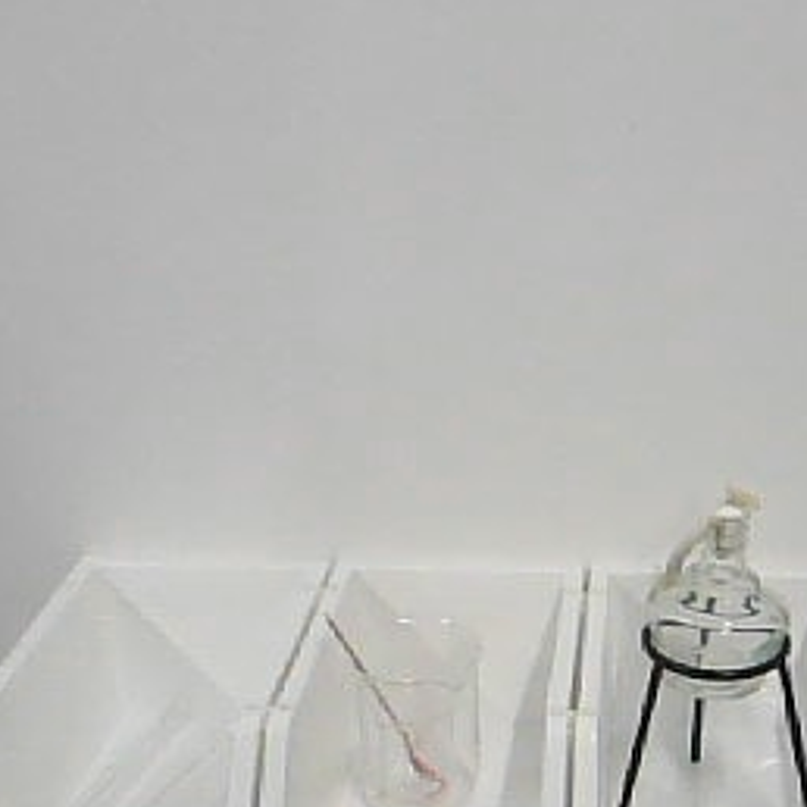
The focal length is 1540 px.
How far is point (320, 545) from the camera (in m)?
0.947
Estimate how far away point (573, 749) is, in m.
0.784
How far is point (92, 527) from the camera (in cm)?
95.2
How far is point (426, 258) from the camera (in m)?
0.875
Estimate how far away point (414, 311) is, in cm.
88.8
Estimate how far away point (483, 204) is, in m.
0.861
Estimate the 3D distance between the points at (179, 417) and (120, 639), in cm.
15.0
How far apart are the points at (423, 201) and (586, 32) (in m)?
0.128
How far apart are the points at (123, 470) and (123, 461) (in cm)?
0.6
